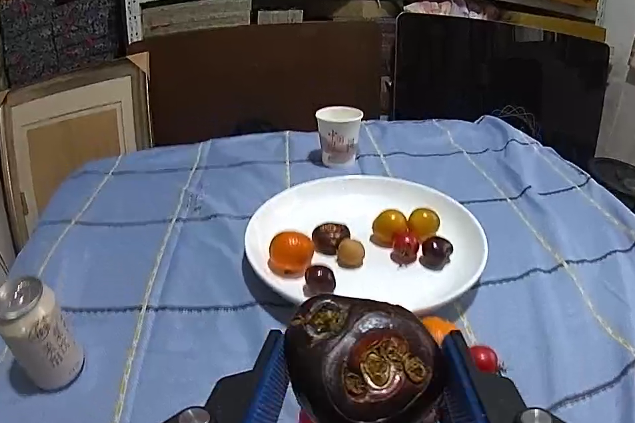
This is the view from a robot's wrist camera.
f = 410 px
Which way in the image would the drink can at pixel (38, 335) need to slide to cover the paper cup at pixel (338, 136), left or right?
right
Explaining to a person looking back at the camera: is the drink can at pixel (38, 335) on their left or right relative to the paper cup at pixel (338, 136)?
right
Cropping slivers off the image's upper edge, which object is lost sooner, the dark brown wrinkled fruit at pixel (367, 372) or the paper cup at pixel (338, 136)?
the paper cup
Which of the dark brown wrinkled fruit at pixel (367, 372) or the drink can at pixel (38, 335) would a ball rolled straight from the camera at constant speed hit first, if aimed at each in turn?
the dark brown wrinkled fruit
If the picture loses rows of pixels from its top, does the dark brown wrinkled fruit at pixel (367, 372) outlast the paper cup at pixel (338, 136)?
yes
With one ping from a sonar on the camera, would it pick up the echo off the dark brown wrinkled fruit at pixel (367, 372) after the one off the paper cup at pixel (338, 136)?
no
